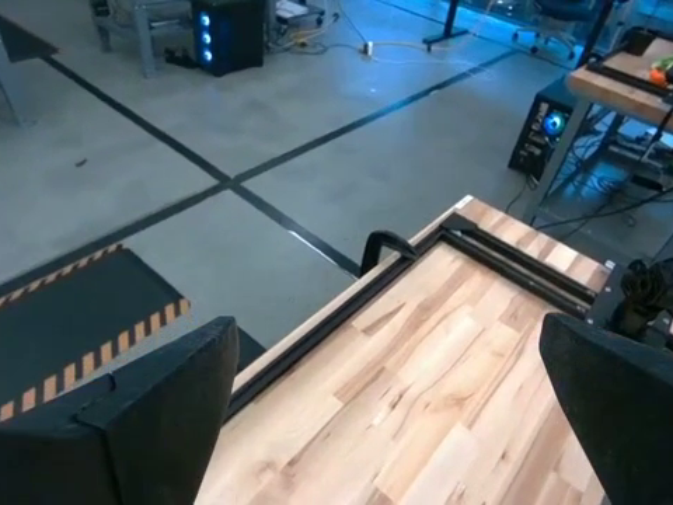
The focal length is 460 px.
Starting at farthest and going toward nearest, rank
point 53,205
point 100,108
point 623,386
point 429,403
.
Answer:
point 100,108
point 53,205
point 429,403
point 623,386

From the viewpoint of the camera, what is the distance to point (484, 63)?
4.50 metres

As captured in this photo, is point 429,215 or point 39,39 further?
point 39,39

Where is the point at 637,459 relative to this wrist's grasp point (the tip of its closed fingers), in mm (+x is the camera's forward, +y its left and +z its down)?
(-35, -38, 15)

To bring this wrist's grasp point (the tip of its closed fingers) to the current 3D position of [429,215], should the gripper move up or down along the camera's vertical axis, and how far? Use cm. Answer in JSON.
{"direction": "up", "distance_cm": 22.6}

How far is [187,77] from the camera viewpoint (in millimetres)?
3523

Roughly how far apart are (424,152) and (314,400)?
2635mm

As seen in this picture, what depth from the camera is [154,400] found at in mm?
71

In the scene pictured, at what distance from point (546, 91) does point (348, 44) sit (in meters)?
2.39

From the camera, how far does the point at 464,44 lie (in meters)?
4.90

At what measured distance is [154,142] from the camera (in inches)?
109.74

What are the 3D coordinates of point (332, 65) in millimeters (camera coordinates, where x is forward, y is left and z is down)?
(4031, 28, -1656)

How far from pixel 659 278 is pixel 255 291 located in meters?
1.55

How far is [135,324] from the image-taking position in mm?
1756

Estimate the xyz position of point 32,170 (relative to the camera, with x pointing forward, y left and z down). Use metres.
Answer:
(2.454, 1.621, -0.438)

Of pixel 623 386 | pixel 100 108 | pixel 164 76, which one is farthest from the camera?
pixel 164 76

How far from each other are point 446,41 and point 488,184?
9.197ft

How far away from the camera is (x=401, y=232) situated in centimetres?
238.9

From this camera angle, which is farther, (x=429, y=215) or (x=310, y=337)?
(x=429, y=215)

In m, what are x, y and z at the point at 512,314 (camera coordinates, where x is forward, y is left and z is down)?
(0.802, -0.315, 0.112)

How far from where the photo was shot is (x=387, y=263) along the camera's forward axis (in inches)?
33.49

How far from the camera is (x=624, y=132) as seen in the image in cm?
288.5

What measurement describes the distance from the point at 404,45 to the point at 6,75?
11.332ft

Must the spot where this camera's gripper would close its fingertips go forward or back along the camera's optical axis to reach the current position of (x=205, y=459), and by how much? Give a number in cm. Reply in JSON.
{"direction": "back", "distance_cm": 1.9}

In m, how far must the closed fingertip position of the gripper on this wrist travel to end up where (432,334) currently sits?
0.67

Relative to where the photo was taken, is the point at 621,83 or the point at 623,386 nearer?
the point at 623,386

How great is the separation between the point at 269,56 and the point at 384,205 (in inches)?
88.63
